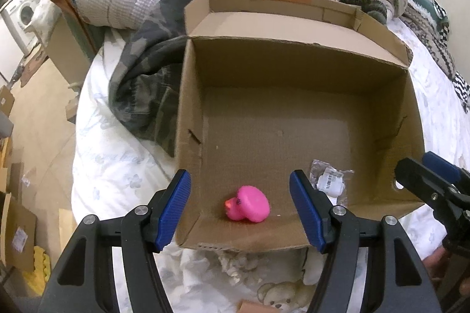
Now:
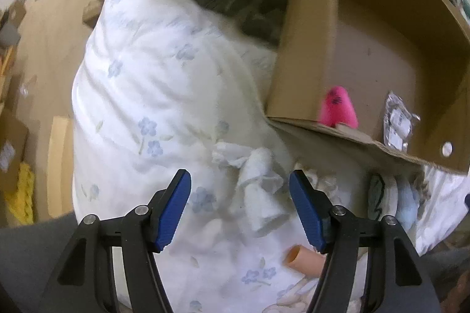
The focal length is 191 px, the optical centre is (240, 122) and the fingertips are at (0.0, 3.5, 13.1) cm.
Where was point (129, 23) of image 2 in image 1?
[96, 157]
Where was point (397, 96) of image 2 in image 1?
[322, 161]
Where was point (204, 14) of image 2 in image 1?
[143, 145]
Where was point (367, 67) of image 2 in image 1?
[281, 149]
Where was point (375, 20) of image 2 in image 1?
[289, 95]
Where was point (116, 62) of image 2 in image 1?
[95, 189]
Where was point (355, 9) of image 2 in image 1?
[264, 96]
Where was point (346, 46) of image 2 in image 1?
[255, 139]
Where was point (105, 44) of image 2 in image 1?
[85, 174]
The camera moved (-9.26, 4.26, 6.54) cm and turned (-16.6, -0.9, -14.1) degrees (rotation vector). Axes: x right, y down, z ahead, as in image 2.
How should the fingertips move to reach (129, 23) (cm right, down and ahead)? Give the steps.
Match in image 1: (96, 157)
Lens distortion: too large to triangulate
Estimated depth ≈ 16.5 cm
Right of the camera ≈ -12.2 cm
Down from the camera ≈ -10.9 cm
Offset = (right, down, depth) - fingertips = (-12.2, -10.9, 16.5) - (0.0, 3.5, 13.1) = (-12.2, -14.4, 3.4) cm
Would the fingertips close on that exact spot? no
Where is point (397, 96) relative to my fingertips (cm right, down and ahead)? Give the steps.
Match in image 1: (322, 161)
Lens distortion: too large to triangulate
Estimated depth ≈ 18.5 cm
Right of the camera ≈ 20.5 cm
Down from the camera ≈ -3.3 cm
Offset = (right, down, depth) - fingertips = (20.5, -3.3, 18.5) - (0.0, 3.5, 13.1) = (20.5, -6.8, 5.4) cm
Would the fingertips close on that exact spot? no
